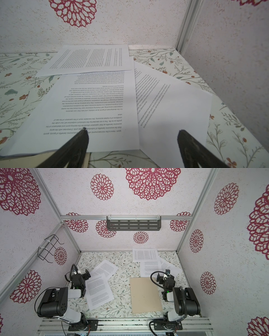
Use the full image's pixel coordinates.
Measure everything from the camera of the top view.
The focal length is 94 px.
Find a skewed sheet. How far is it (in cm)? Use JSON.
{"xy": [171, 108], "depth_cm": 21.6}
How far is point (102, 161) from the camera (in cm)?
14.8
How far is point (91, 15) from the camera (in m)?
0.379
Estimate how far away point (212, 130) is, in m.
0.184
